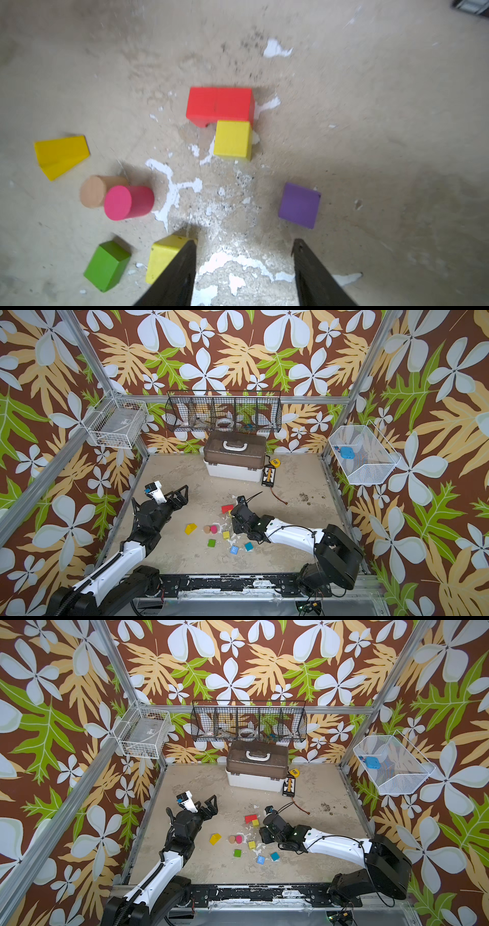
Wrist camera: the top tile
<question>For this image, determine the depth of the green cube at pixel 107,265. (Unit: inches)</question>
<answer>6.5 inches</answer>
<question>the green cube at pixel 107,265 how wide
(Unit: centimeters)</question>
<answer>3.3 centimeters</answer>
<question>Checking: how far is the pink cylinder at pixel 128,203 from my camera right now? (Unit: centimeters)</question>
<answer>15.5 centimeters</answer>
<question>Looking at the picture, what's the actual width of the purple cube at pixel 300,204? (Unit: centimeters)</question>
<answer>3.1 centimeters</answer>
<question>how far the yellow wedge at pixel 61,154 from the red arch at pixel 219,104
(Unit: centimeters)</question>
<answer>19.0 centimeters</answer>
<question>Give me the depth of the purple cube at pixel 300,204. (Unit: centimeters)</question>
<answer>14.6 centimeters</answer>
